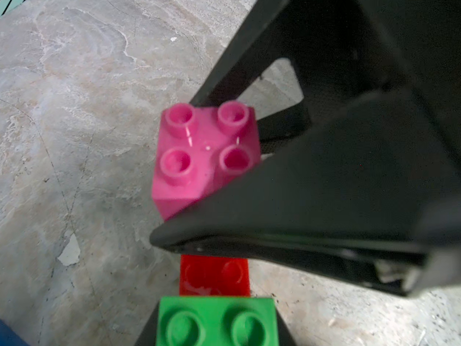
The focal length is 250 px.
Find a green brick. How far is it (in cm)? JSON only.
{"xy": [218, 333], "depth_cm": 6.2}
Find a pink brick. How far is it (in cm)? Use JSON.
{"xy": [208, 148], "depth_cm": 7.2}
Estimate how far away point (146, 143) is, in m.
0.222
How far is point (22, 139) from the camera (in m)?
0.231
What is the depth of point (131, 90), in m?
0.257
